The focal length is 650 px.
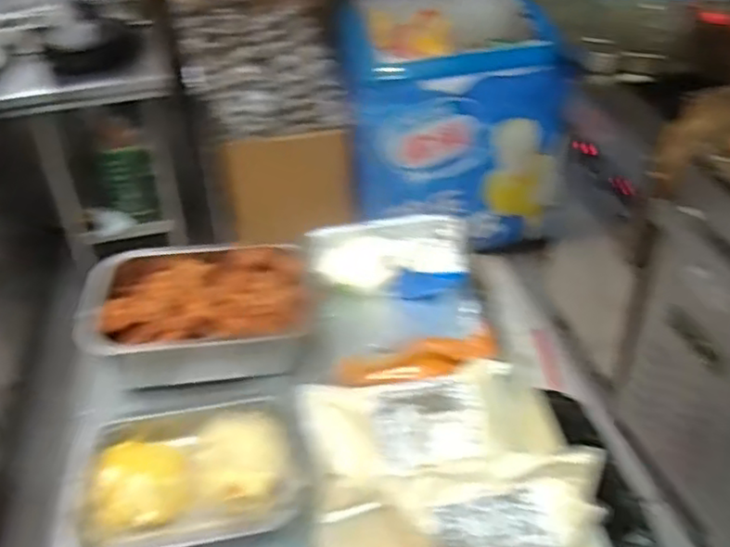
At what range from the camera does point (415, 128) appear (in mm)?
1737

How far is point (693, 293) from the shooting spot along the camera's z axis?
1256 millimetres

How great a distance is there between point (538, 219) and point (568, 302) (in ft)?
1.225

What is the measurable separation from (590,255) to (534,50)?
57.4cm

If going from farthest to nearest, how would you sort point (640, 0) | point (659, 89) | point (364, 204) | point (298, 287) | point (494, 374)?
1. point (364, 204)
2. point (640, 0)
3. point (659, 89)
4. point (298, 287)
5. point (494, 374)

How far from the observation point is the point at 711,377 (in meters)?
1.266

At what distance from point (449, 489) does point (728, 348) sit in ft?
2.438

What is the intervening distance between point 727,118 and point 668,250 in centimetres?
28.9

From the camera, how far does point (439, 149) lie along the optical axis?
1.812 meters

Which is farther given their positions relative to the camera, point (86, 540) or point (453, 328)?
point (453, 328)

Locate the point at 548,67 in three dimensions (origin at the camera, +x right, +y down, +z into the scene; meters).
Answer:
(0.492, -0.554, 1.686)

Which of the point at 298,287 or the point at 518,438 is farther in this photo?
the point at 298,287

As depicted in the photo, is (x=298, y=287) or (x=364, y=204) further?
(x=364, y=204)

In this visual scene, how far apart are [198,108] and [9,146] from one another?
1.635 feet

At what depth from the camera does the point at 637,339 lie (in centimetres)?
148.1

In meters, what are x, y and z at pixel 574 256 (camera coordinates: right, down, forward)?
(0.535, -0.050, 1.676)

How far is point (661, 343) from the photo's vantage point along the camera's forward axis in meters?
1.406

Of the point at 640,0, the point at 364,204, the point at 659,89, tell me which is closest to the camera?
the point at 659,89

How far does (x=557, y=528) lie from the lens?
0.705 m

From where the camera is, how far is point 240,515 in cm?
74.4

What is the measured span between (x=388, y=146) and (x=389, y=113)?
0.436ft

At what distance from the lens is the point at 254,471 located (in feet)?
2.539

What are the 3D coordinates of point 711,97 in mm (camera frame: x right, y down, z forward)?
(618, -314, 1130)
